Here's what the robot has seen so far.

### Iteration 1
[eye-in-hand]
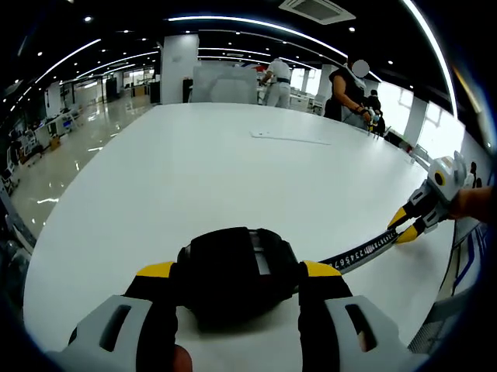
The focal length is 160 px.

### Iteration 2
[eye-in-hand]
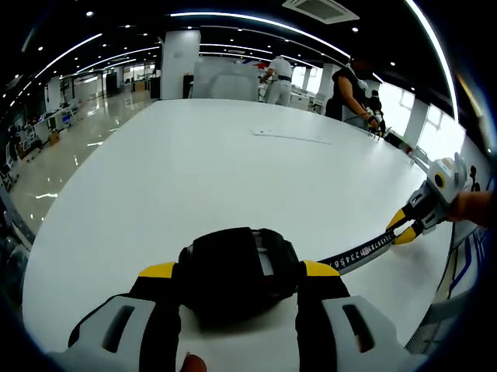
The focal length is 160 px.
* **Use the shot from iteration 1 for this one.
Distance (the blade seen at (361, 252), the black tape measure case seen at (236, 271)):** 191 mm.
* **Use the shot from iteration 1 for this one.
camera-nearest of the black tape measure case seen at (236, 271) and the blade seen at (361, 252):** The black tape measure case.

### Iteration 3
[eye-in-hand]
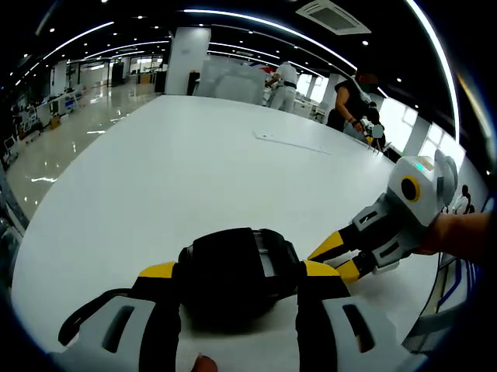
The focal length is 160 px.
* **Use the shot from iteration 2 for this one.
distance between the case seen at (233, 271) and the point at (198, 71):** 1142 mm.
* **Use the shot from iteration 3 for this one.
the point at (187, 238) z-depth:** 171 mm.
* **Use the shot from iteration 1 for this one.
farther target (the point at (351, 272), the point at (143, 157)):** The point at (143, 157).
